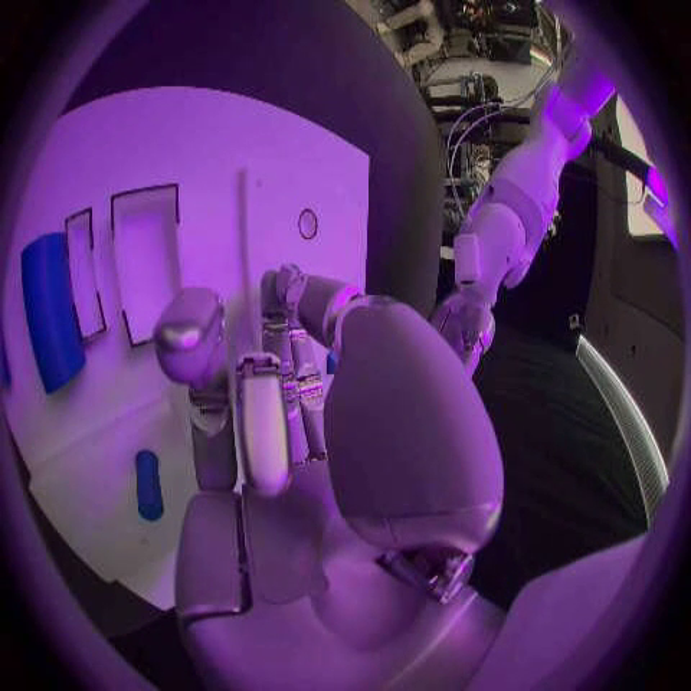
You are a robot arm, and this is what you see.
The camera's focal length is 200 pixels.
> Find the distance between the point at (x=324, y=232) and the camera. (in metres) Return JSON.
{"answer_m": 0.174}
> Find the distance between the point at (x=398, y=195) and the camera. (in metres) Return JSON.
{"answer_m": 0.275}
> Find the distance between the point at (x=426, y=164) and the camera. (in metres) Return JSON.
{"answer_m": 0.344}
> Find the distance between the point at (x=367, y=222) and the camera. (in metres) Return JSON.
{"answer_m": 0.231}
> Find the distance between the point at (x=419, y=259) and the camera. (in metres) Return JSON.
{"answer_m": 0.393}
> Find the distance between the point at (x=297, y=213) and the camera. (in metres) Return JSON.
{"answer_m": 0.147}
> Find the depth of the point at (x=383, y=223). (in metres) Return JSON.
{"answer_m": 0.260}
